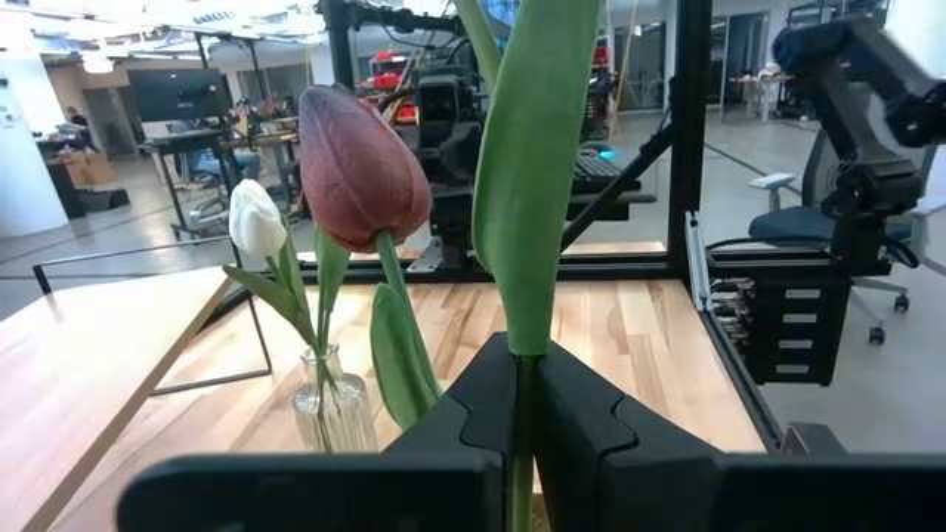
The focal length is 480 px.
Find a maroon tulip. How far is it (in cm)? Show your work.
Pixel: (365, 186)
Opposite edges: (332, 87), (380, 230)
Apparent size = sqrt((380 - 332)**2 + (230 - 87)**2) = 151 px
Physical size ~ 4.1 cm
Distance from the camera = focal length * physical size / apparent size = 480 * 4.1 / 151 = 13.0 cm
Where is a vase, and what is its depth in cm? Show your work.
Pixel: (336, 429)
Opposite edges: (295, 409), (367, 395)
Apparent size = sqrt((367 - 295)**2 + (409 - 395)**2) = 73 px
Physical size ~ 5.9 cm
Distance from the camera = focal length * physical size / apparent size = 480 * 5.9 / 73 = 38.8 cm
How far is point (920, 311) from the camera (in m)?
2.251
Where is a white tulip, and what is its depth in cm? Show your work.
Pixel: (257, 231)
Opposite edges: (257, 182), (257, 256)
Apparent size = 256 - 182 = 74 px
Physical size ~ 4.6 cm
Distance from the camera = focal length * physical size / apparent size = 480 * 4.6 / 74 = 29.8 cm
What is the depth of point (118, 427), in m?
0.296
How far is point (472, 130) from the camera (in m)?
0.554
